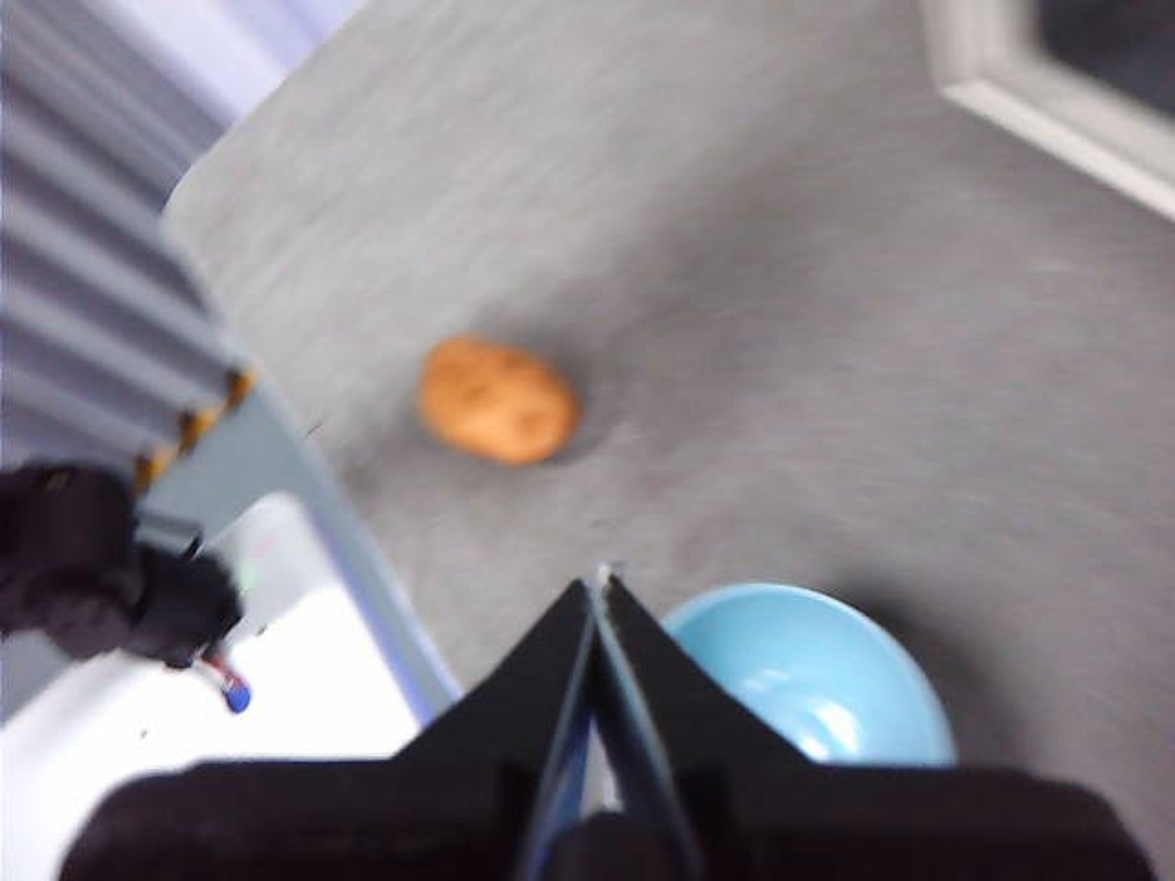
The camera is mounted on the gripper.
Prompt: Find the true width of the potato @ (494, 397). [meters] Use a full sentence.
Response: The span of the potato @ (494, 397) from edge to edge is 0.060 m.

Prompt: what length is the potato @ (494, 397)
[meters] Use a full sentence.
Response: A ruler laid along the potato @ (494, 397) would read about 0.090 m.

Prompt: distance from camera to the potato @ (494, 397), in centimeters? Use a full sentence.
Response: The depth of the potato @ (494, 397) is 42.2 cm.

